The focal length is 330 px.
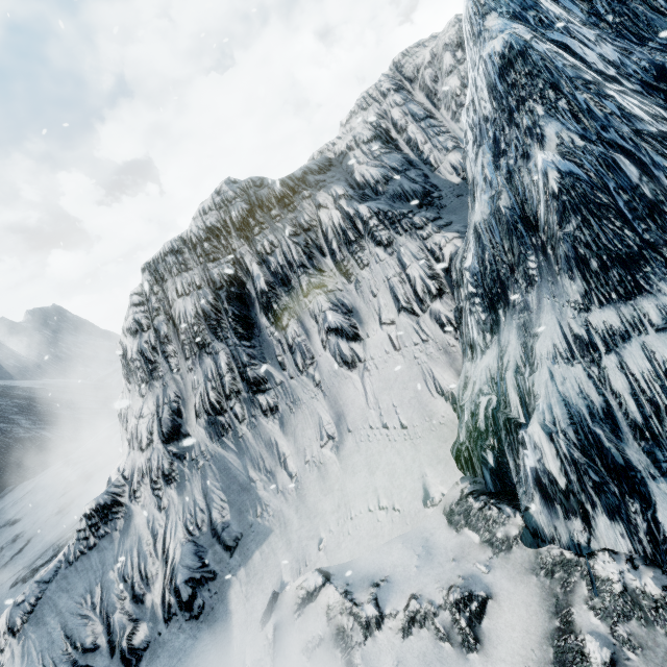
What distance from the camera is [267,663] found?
3379 mm

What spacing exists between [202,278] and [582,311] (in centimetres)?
620

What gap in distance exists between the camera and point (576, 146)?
11.6 ft

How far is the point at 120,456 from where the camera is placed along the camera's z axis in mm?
6340

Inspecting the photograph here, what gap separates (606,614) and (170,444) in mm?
5715

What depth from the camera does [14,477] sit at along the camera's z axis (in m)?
18.0

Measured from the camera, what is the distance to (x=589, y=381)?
2799 mm

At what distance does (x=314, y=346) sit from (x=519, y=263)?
3429mm

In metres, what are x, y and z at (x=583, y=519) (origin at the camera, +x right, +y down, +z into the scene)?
(1.82, 1.36, 2.44)

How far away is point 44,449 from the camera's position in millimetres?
19453

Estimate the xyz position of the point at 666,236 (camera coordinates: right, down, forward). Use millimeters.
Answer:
(2958, -866, 2963)

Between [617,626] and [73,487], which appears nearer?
[617,626]

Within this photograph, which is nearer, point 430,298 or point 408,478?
point 408,478

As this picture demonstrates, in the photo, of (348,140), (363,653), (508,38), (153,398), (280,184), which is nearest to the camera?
(363,653)

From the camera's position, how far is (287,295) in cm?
642

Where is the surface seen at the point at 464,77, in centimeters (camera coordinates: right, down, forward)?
(284, -555, 723)

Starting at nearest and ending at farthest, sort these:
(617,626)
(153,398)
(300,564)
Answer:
(617,626)
(300,564)
(153,398)

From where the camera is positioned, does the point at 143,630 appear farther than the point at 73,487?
No

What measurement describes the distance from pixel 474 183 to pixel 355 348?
3.04 metres

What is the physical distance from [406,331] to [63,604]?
241 inches

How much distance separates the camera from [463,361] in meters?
4.80

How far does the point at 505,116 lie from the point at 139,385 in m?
7.40

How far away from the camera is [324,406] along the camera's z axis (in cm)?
539
